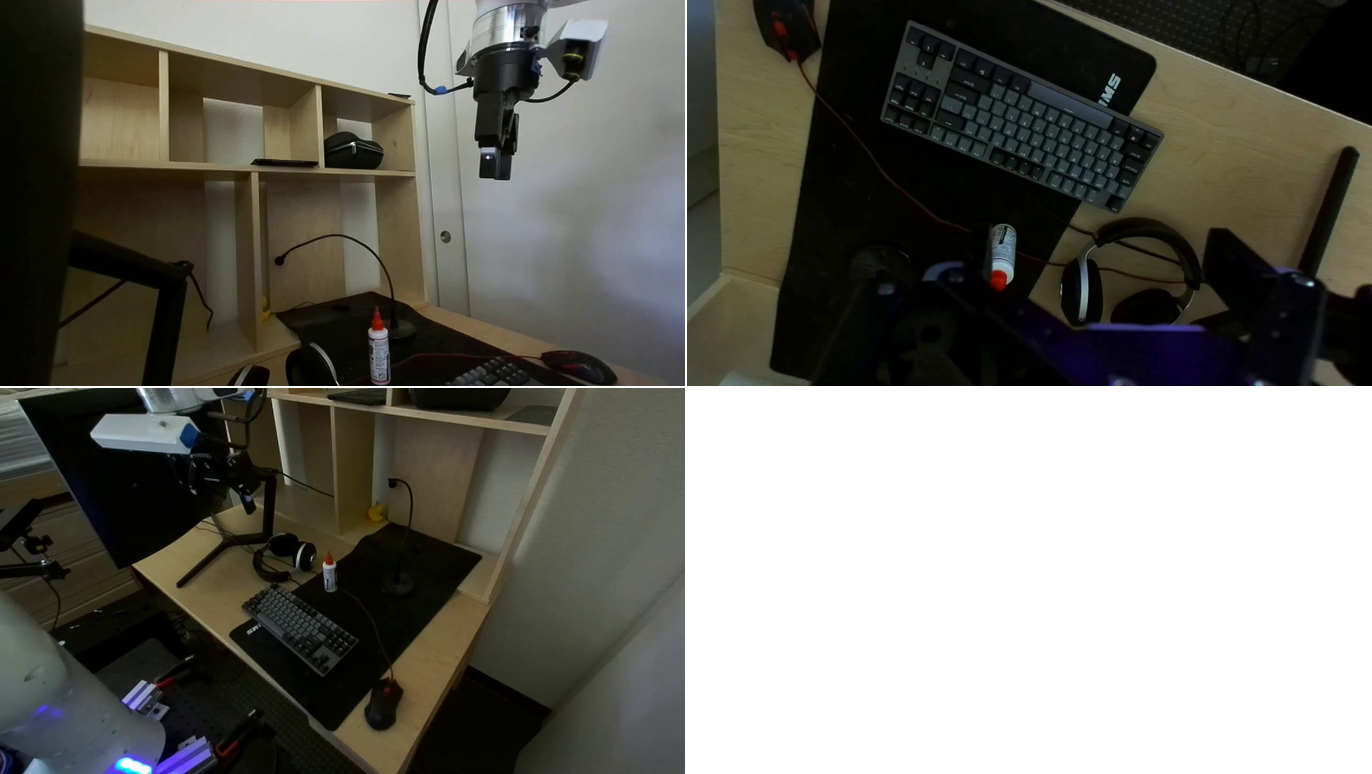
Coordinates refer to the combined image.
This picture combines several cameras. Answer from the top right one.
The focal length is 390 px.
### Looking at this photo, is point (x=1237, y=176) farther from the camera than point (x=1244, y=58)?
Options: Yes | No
No

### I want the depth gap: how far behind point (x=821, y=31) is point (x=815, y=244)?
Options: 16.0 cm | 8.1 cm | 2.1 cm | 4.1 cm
16.0 cm

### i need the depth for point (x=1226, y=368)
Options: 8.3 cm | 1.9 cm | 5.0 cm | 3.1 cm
8.3 cm

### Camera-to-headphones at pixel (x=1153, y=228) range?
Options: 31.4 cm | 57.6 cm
57.6 cm

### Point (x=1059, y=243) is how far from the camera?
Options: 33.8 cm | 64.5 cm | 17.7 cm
64.5 cm

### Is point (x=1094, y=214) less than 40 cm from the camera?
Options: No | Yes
No

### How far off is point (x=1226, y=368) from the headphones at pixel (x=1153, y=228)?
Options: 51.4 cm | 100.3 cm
51.4 cm

